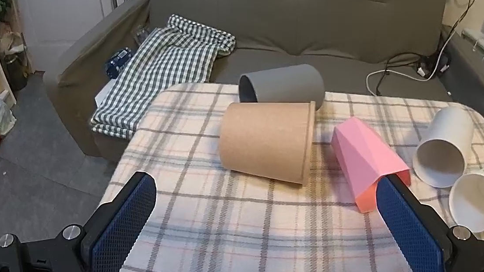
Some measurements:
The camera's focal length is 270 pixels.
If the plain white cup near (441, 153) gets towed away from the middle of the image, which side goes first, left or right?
Right.

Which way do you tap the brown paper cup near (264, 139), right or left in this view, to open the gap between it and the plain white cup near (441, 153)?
Left.

